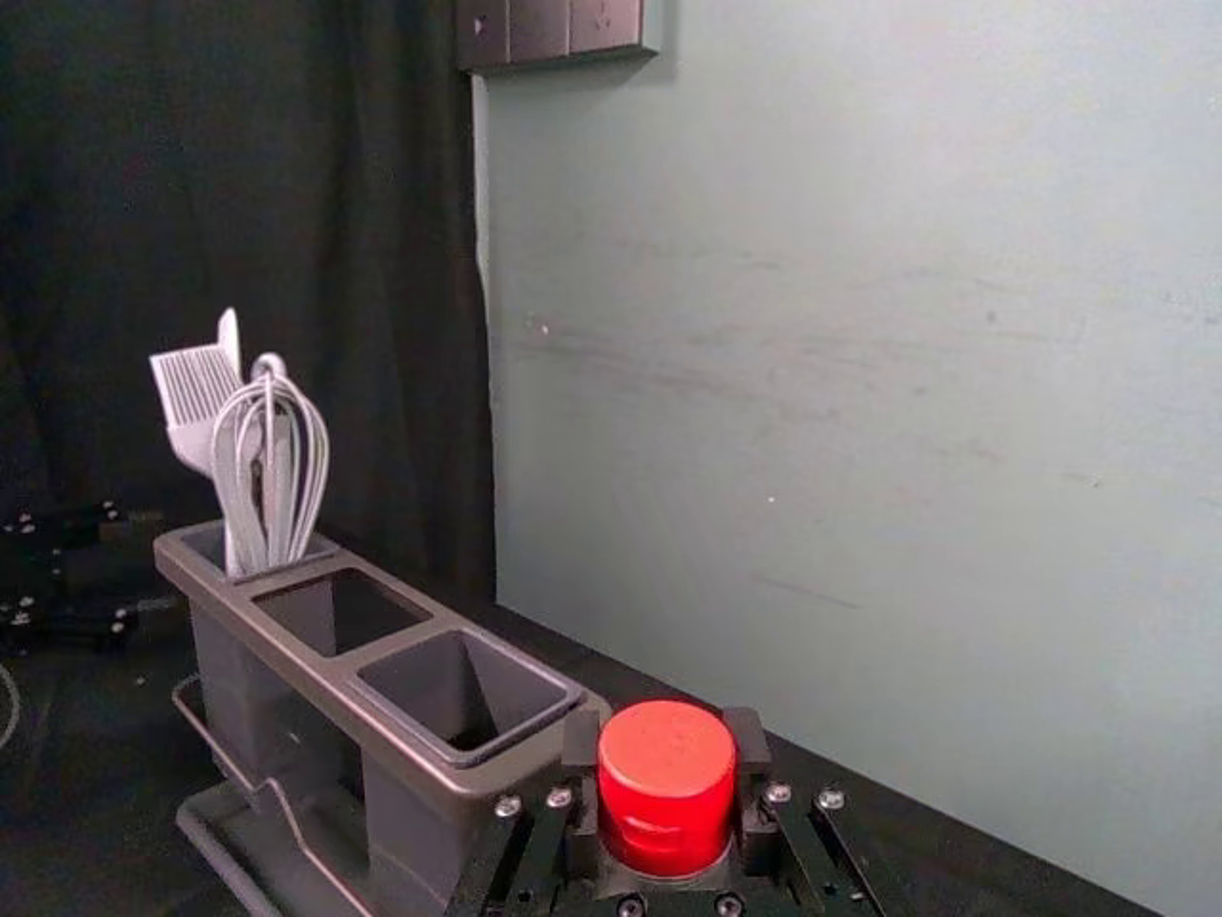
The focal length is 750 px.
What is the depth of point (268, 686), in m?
0.325
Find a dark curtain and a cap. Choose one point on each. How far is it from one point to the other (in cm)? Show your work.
Dark curtain: pixel (231, 174), depth ≈ 79.3 cm
Cap: pixel (665, 784), depth ≈ 12.6 cm
Gap in the image plane ≈ 54.6 cm
Depth gap = 79.3 - 12.6 = 66.7 cm
Distance = sqrt(gap in the image plane^2 + depth gap^2) = sqrt(54.6^2 + 66.7^2) = 86.2 cm
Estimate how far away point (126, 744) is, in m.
0.442
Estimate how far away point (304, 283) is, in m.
0.860
